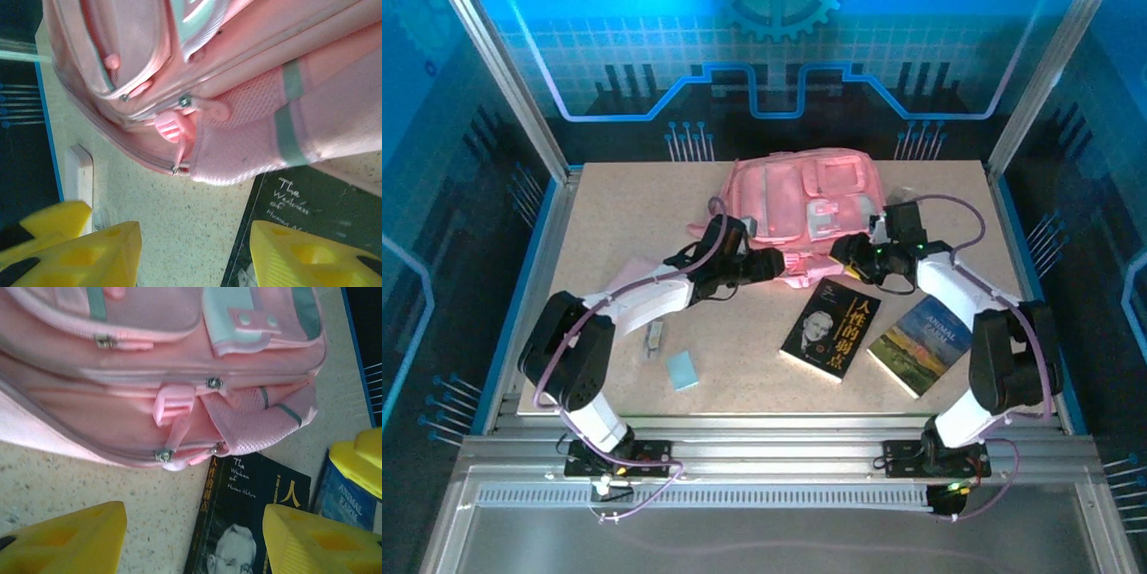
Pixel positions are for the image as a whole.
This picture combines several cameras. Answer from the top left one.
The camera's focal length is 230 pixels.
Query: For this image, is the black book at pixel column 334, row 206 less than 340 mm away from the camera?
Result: yep
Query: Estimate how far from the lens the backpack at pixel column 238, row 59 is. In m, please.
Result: 0.138 m
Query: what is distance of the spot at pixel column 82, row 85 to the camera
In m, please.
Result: 0.308 m
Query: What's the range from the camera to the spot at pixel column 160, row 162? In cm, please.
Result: 24.9 cm
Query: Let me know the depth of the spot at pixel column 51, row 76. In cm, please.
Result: 57.9 cm
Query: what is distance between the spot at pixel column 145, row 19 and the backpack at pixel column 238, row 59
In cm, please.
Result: 9.1 cm
